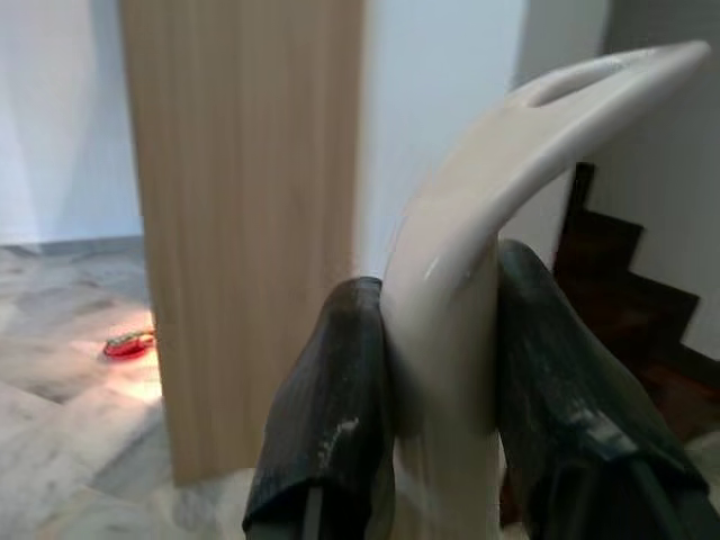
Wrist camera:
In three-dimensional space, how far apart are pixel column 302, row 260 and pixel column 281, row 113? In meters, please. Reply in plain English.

I'd say 0.299 meters.

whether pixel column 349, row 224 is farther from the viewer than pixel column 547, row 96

yes

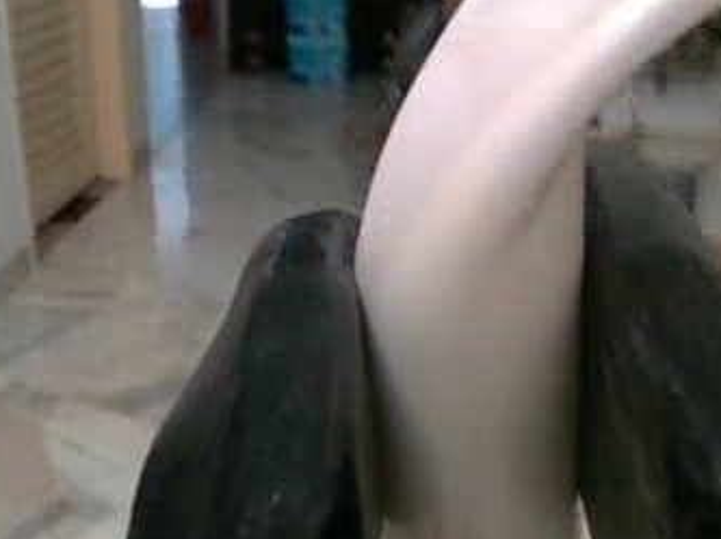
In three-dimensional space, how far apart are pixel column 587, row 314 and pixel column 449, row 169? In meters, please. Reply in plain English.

I'd say 0.017 meters.

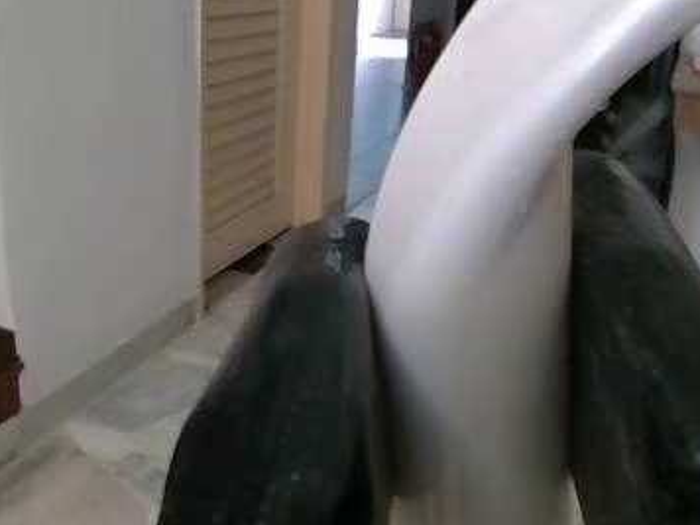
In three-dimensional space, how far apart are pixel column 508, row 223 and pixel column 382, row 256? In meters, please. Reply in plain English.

I'd say 0.013 meters.

